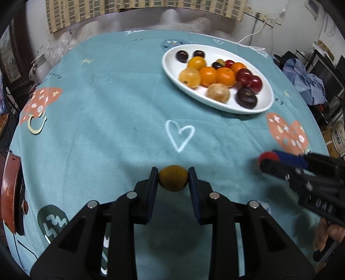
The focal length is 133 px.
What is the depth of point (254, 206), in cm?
6.1
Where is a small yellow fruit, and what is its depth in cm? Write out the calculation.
Pixel: (172, 178)
Endpoints: (173, 164), (173, 192)
Size in the image = 192 - 164 = 28 px
Real size ≈ 2.4 cm
Distance from the camera = focal length × real size / size in the image = 133 × 2.4 / 28 = 11.4 cm
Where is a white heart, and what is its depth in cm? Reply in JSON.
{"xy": [179, 134], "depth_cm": 18.5}
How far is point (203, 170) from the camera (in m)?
0.16
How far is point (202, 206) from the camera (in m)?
0.07
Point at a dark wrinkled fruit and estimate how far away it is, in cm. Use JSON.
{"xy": [246, 99], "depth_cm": 20.5}
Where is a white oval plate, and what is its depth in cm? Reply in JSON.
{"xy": [264, 86], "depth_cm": 24.6}
